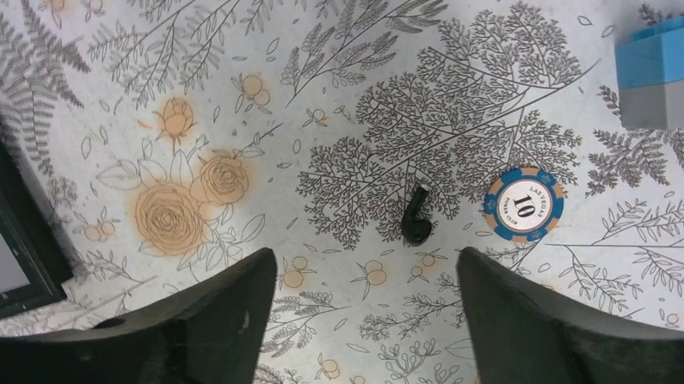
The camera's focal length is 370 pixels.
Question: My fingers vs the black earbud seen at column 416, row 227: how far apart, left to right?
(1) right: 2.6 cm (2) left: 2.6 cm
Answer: (1) right: 2.6 cm

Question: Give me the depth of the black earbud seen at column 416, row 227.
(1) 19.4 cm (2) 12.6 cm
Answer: (1) 19.4 cm

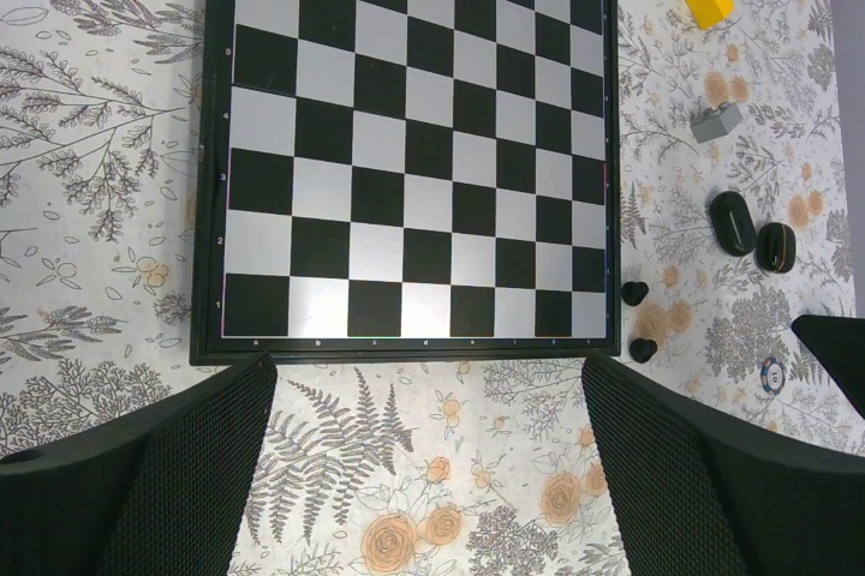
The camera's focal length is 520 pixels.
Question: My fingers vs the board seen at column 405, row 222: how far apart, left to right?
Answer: left: 1.9 cm

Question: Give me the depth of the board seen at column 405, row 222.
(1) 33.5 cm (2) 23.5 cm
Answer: (1) 33.5 cm

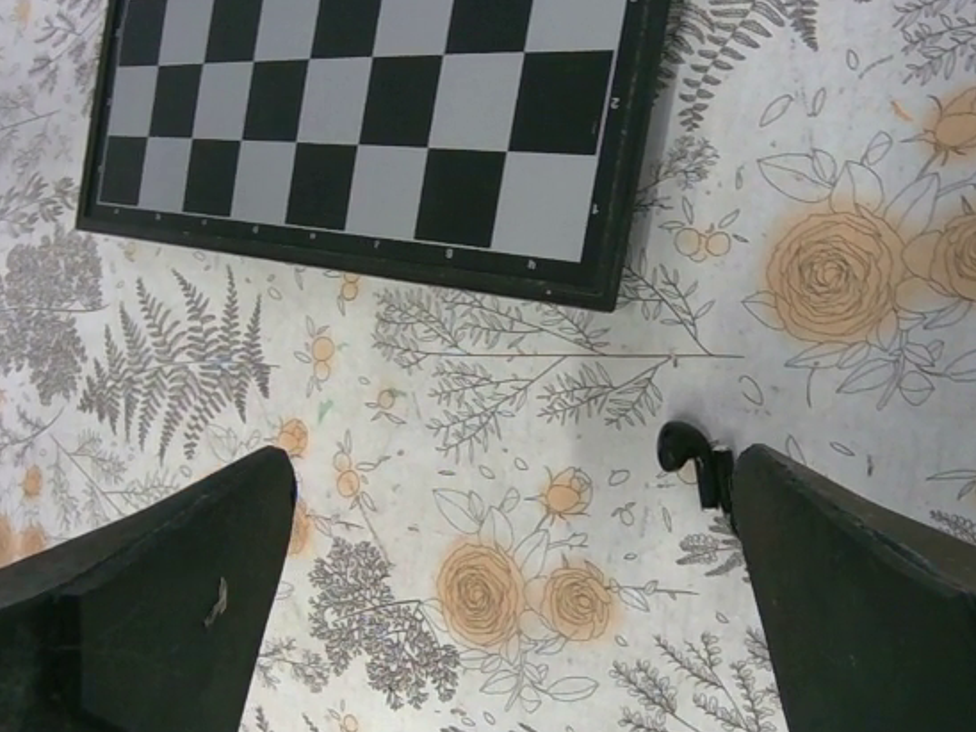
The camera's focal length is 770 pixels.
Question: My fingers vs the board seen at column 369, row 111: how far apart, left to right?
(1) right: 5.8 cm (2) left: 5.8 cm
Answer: (2) left: 5.8 cm

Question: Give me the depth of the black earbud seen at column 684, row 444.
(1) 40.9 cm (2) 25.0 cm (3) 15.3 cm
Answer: (2) 25.0 cm

